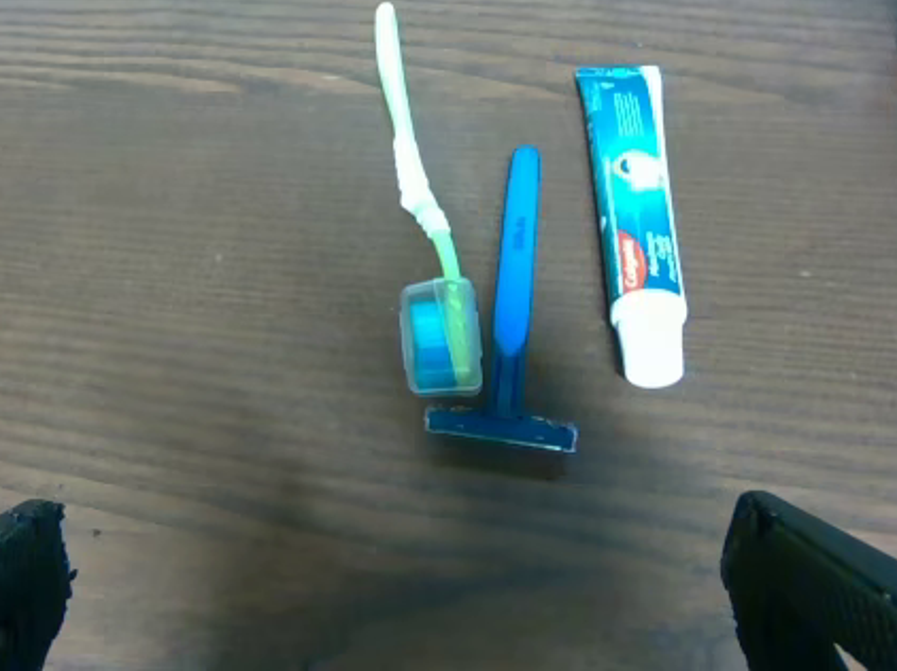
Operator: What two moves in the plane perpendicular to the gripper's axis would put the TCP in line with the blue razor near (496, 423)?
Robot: 33 mm right, 48 mm down
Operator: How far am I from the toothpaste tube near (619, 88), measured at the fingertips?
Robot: 214 mm
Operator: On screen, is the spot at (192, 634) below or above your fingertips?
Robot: below
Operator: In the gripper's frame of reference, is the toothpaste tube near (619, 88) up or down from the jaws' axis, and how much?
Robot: 27 mm up
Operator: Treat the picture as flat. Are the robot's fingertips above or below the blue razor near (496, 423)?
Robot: below
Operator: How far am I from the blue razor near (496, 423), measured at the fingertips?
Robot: 105 mm
